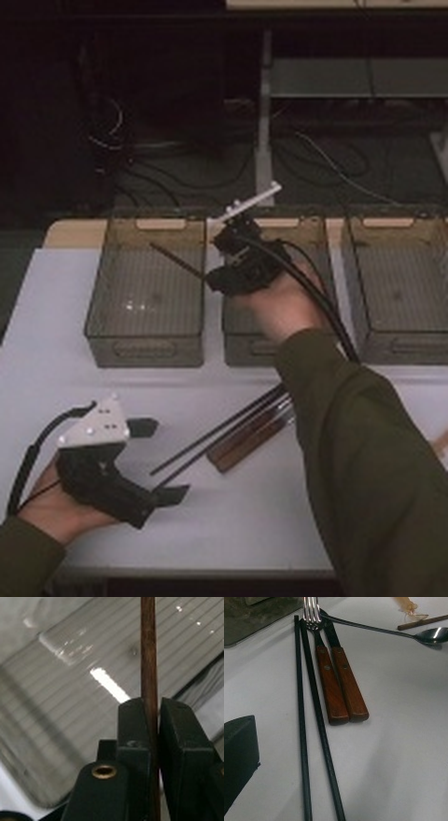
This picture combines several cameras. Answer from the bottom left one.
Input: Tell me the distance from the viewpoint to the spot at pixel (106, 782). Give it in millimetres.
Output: About 66mm from the camera.
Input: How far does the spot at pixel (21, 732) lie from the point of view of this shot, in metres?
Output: The camera is 0.245m from the spot at pixel (21, 732).
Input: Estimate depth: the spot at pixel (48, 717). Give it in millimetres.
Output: Around 249mm.
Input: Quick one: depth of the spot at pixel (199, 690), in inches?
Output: Around 7.6in.
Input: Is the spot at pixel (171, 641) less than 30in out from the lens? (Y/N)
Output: Y
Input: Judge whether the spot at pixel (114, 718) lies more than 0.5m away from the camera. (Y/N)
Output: N
